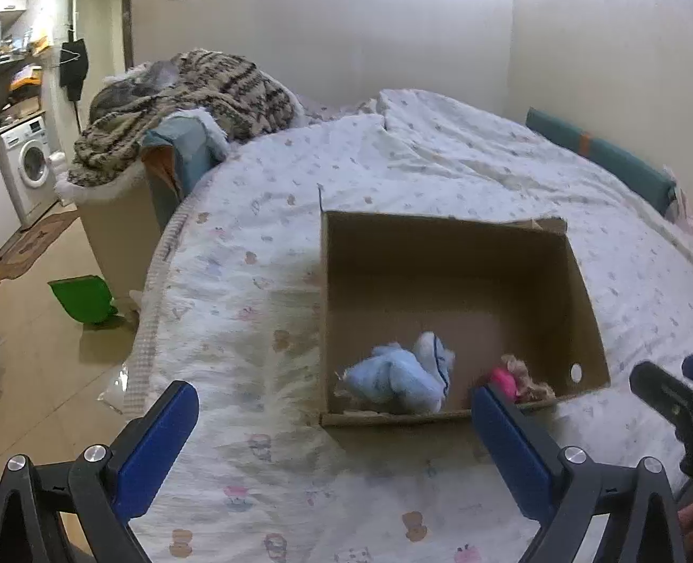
the striped knit blanket at (191,102) depth	57.4 centimetres
pixel of the light blue plush toy	(398,378)
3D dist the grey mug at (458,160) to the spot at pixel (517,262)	no grey mug visible
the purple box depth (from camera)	no purple box in view
greater camera distance (the green dustpan, the spot at pixel (195,297))	the green dustpan
nearer the camera, the spot at pixel (75,296) or the bed at (340,511)	the bed at (340,511)
